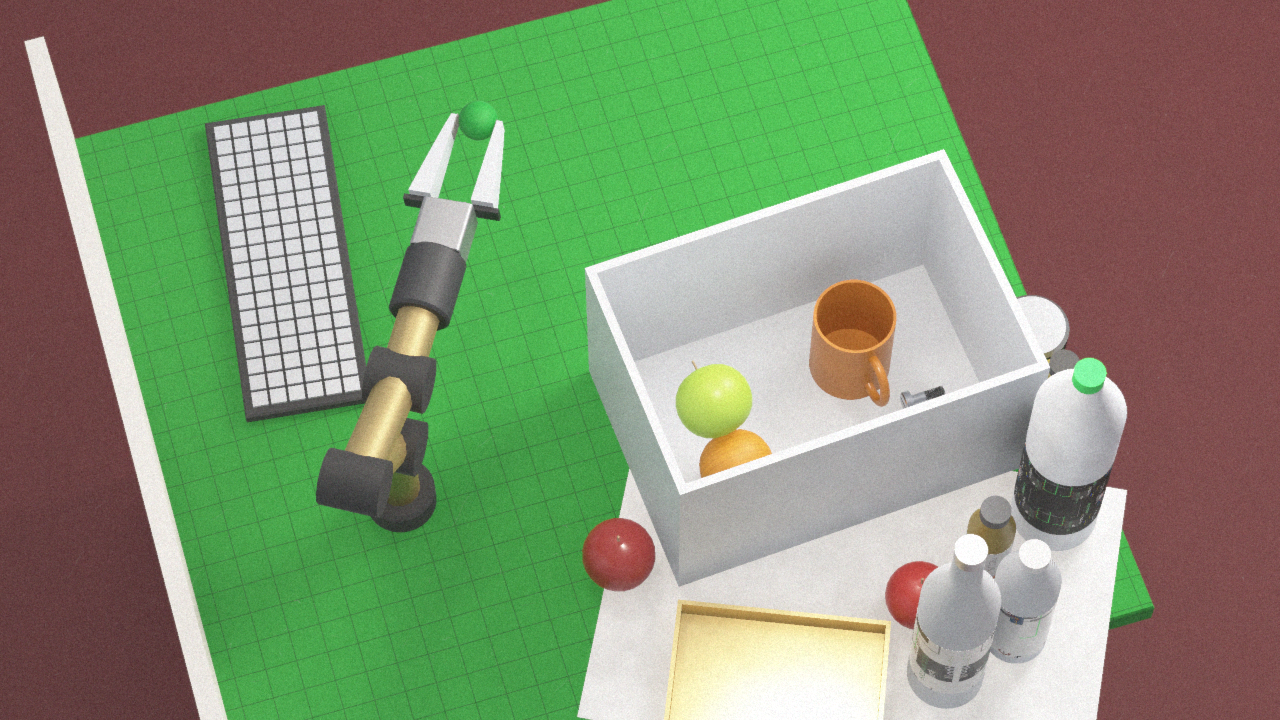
Is the mug's width bigger than 3 centimetres? Write 1 for yes and 0 for no.
1
How long is it, the mug (centimetres)? No need to be exact. Spell it out.
Thirteen centimetres.
What's the camera depth reading for the bottle @ 954,628 (centimetres)? No need to be exact. Spell it out.
Three hundred six centimetres.
